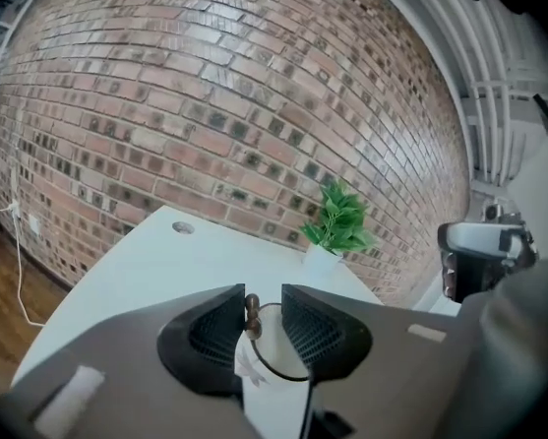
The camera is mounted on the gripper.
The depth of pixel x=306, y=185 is 19 in.
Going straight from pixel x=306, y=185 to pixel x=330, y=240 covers 8 in.
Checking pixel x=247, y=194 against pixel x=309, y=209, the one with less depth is pixel x=247, y=194.
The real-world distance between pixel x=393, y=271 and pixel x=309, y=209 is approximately 39 in.
